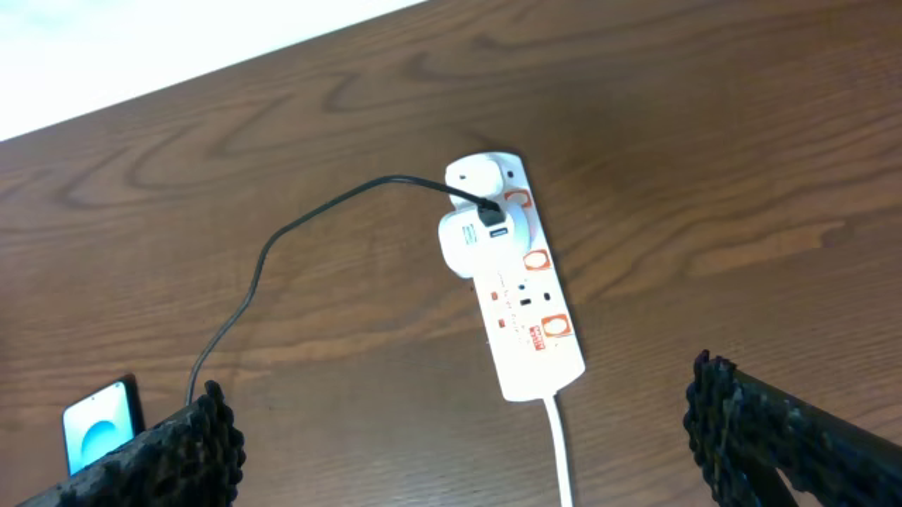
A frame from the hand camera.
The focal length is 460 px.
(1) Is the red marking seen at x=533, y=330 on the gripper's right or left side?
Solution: Right.
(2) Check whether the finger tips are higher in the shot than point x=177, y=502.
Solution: Yes.
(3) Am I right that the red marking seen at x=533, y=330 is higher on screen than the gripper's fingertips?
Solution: Yes.
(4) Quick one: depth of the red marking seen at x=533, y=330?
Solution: Around 34.8 centimetres.
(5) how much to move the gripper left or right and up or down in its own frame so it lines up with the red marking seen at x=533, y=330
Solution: Right 6.4 centimetres, then down 12.8 centimetres.
